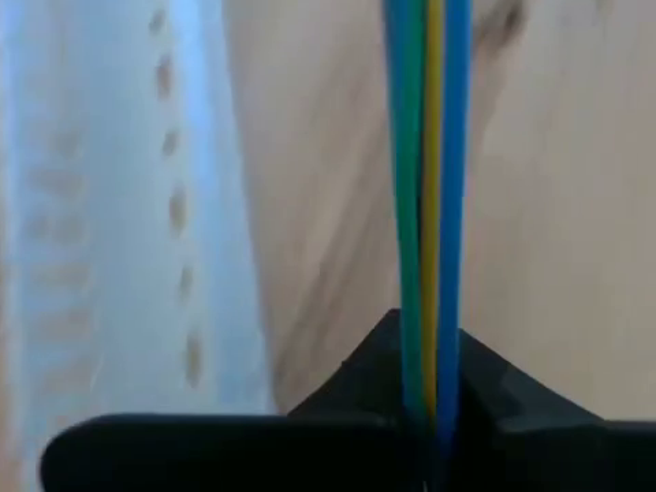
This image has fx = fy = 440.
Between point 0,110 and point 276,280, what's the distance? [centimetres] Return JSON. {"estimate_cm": 11.5}
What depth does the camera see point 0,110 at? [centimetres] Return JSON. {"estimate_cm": 16.3}
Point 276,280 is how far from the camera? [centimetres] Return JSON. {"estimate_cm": 15.2}
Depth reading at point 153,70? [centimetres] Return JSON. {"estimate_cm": 16.5}
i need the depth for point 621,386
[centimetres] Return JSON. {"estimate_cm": 14.4}
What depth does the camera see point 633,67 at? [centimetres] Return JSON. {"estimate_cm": 16.3}
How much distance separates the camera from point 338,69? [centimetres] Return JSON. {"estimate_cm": 16.5}
